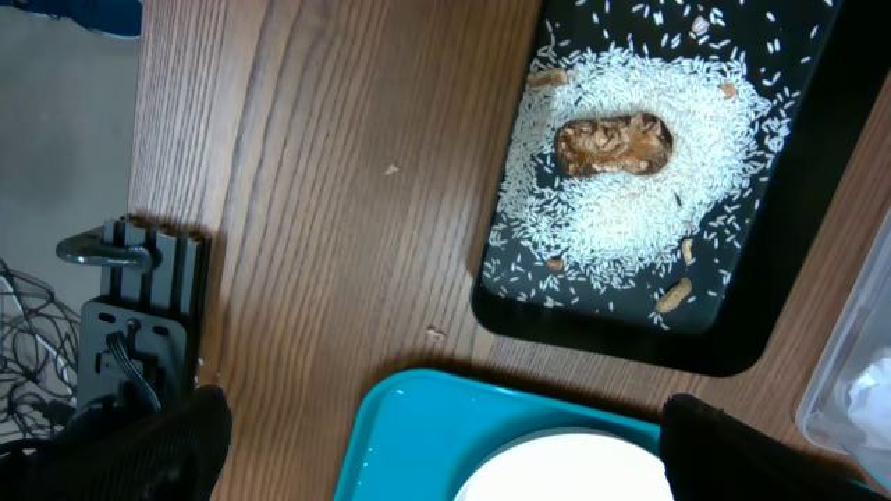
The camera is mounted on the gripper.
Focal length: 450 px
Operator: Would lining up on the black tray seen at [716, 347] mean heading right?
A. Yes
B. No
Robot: A
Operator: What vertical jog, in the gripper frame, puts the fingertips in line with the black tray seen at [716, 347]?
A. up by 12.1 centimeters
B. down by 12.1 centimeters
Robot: B
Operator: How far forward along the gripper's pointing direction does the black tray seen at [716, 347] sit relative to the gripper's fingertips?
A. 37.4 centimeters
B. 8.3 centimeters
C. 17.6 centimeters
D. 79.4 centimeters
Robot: C
